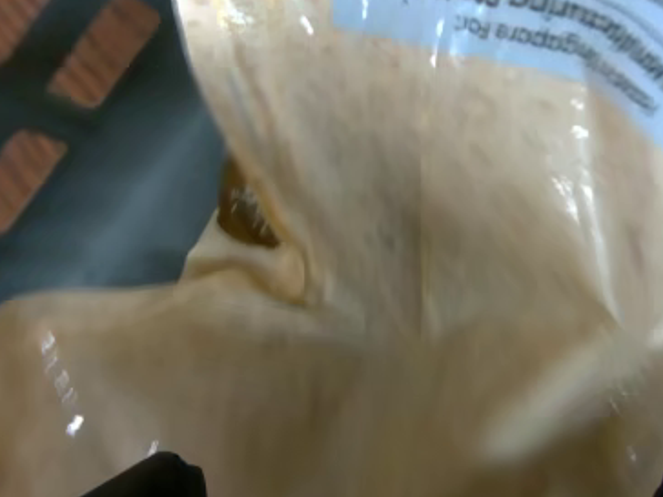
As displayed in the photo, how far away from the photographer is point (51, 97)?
0.131 m

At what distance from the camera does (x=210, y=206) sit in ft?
0.500

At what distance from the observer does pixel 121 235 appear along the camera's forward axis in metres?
0.156

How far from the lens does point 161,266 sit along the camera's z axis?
0.158m

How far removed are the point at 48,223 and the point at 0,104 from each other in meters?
0.033

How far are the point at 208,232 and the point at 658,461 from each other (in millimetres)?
114

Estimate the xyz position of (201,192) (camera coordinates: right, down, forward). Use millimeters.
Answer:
(-31, -14, 152)

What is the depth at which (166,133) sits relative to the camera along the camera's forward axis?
0.149m

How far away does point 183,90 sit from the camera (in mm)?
147

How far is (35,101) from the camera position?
0.129 metres

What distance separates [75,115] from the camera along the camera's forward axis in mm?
137

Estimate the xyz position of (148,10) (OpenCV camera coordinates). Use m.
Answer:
(-0.037, -0.049, 0.132)

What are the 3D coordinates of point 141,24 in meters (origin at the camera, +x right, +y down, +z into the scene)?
(-0.039, -0.047, 0.133)

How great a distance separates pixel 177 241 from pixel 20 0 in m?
0.060

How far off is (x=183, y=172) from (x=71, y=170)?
0.024 metres

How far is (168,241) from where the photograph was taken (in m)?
0.156
